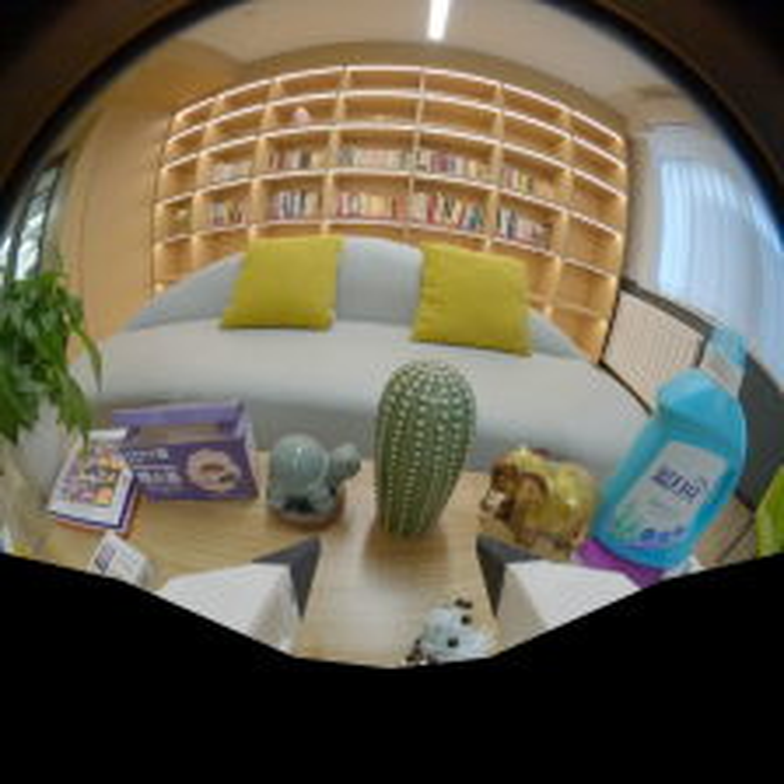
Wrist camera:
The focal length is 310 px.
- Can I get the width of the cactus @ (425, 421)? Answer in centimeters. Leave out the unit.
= 7.4
